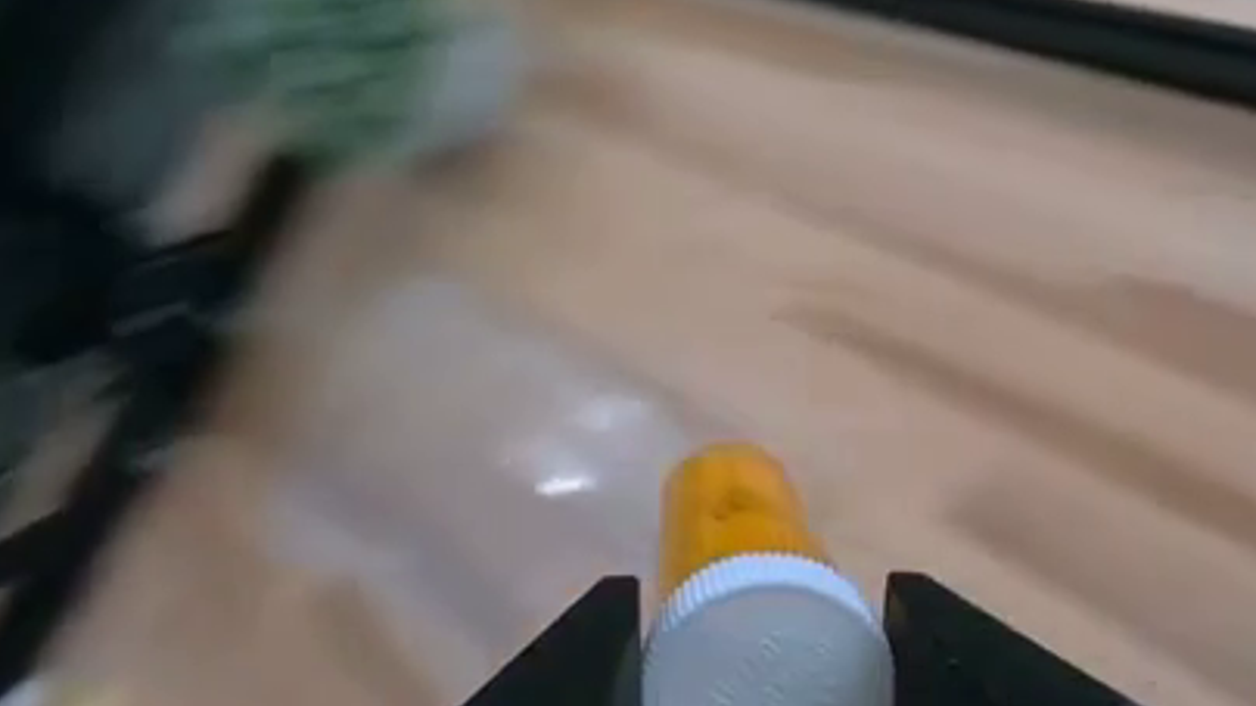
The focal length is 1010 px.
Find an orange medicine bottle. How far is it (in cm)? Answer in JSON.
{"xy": [738, 617], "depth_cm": 9.4}
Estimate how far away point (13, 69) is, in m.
0.889
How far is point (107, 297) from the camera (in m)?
0.652
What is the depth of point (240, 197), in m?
0.723
